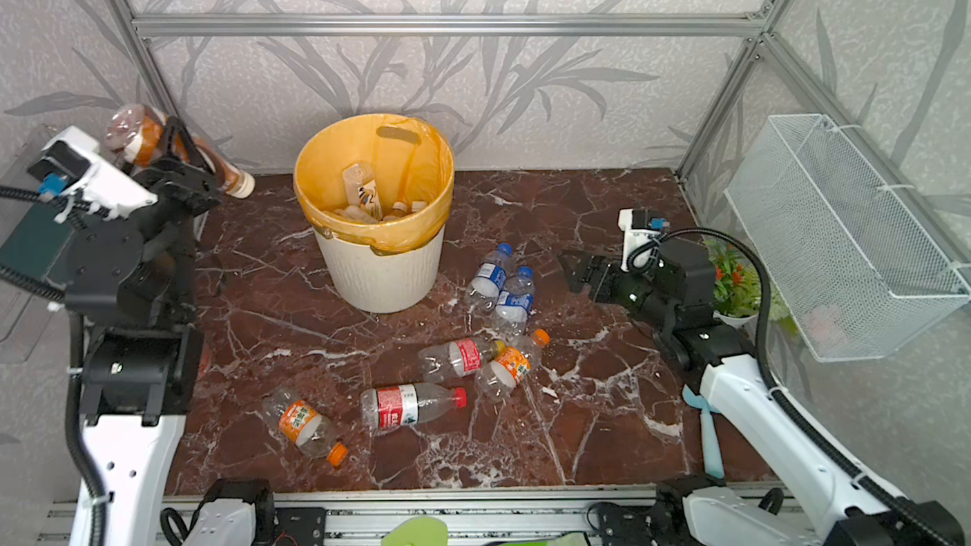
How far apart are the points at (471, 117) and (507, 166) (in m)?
0.174
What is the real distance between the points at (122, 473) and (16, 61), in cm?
63.1
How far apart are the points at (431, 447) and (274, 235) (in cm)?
55.5
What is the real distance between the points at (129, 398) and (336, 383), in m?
0.520
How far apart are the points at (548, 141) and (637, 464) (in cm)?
70.3
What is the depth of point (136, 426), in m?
0.405
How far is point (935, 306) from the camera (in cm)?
60.7
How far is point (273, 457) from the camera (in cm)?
82.6
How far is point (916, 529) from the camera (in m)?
0.394
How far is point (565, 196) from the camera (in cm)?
118.9
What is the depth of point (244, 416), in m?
0.867
